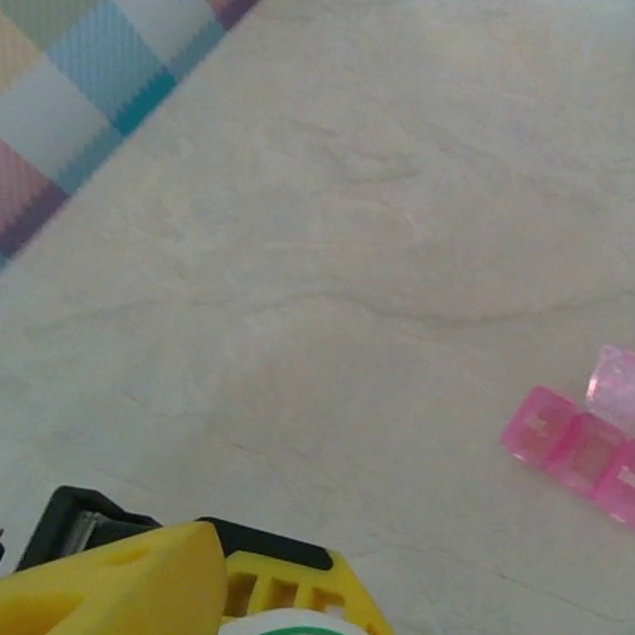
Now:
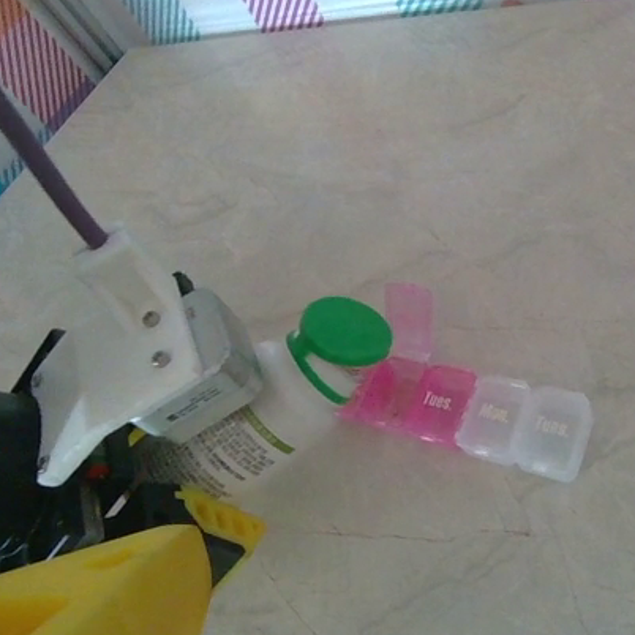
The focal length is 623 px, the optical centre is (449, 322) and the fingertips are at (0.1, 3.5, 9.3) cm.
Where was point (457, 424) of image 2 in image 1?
out of view
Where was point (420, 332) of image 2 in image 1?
[623, 398]
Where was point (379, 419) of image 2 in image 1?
[570, 478]
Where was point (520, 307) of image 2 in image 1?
out of view
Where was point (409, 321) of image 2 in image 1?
[613, 384]
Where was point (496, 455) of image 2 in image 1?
out of view
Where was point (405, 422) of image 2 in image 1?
[596, 492]
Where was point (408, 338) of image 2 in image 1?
[610, 401]
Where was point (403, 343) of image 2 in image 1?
[604, 404]
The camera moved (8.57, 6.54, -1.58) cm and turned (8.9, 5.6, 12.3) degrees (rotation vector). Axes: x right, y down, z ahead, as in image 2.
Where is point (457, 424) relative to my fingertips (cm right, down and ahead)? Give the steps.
In image 1: out of view, so can't triangulate
Depth ≈ 30.0 cm
Right of the camera = (x − centre x) × depth ÷ focal length = (457 − 449) × 30.0 ÷ 623 = 0.4 cm
Down from the camera = (y − centre y) × depth ÷ focal length = (424 − 322) × 30.0 ÷ 623 = 4.9 cm
From the fingertips = (right, down, depth) − fingertips = (0.4, 4.9, 30.0) − (0.1, 3.5, 9.3) = (0.3, 1.4, 20.7) cm
Between the fingers? no
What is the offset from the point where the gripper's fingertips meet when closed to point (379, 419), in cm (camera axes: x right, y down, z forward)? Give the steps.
In image 1: (570, 478)
Lens distortion: small
With the camera's turn undone = (570, 478) rotated by (-8.9, -5.6, -12.3) degrees = (554, 557)
Shift in x = 554 − 379 = 175 px
Pixels from centre = 554 − 449 = 105 px
Depth = (focal length × move right − pixels from centre × move ahead) ÷ shift = (623 × 8.57 − 105 × (-1.58)) ÷ 175 = (5339.11 − (-165.9)) ÷ 175 = 5505.01 ÷ 175 = 31.5 cm
Right of the camera = (x − centre x) × depth ÷ focal length = (379 − 449) × 31.5 ÷ 623 = -3.5 cm
Down from the camera = (y − centre y) × depth ÷ focal length = (419 − 322) × 31.5 ÷ 623 = 4.9 cm
From the fingertips = (right, down, depth) − fingertips = (-3.5, 4.9, 31.5) − (0.1, 3.5, 9.3) = (-3.6, 1.4, 22.2) cm
Between the fingers? no
